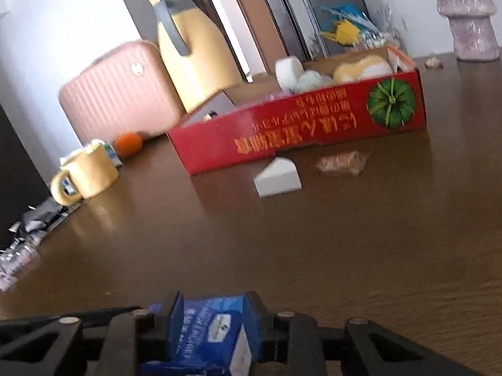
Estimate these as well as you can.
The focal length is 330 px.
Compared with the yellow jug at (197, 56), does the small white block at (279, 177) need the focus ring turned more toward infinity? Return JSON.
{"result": "no"}
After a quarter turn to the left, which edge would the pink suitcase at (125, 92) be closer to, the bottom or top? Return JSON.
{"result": "bottom"}
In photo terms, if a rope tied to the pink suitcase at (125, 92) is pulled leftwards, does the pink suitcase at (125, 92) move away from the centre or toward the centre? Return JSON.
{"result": "away from the centre"}
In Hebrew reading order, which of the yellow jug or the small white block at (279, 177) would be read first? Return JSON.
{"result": "the small white block"}
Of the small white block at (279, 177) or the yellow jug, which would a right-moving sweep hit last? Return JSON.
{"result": "the small white block"}
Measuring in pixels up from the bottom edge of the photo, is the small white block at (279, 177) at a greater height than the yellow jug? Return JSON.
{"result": "no"}
